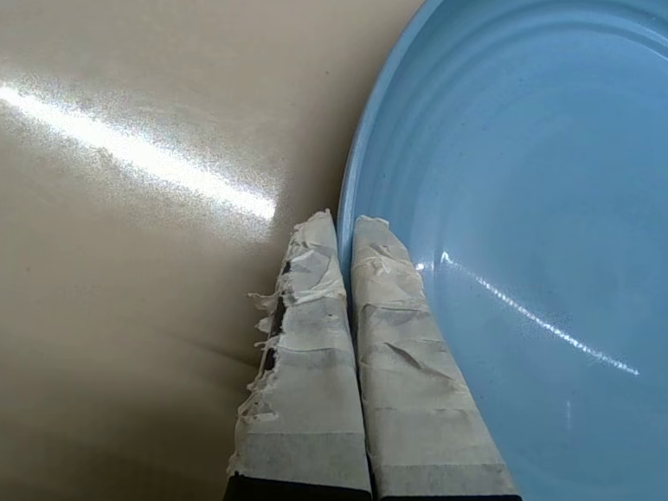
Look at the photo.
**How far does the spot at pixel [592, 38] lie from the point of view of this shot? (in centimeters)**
About 17.6 centimeters from the camera.

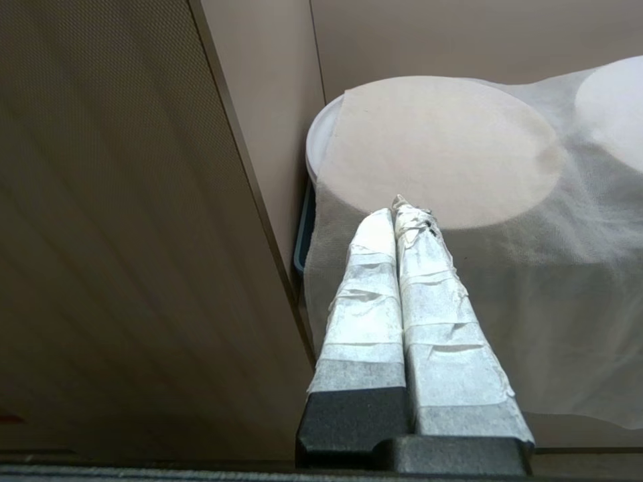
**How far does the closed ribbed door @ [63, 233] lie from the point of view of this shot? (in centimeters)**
About 32.8 centimeters from the camera.

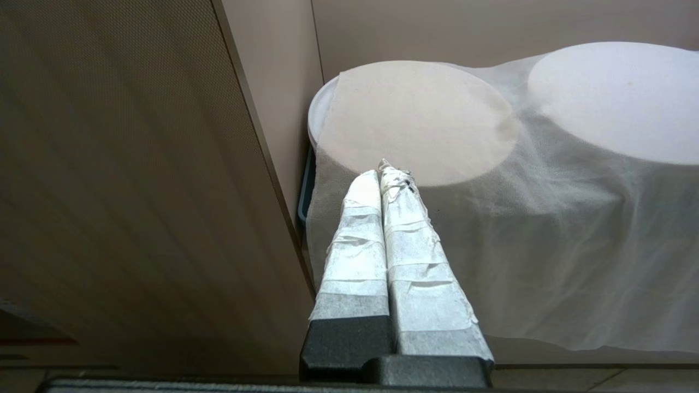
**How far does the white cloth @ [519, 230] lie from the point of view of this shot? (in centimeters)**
About 35.4 centimeters from the camera.

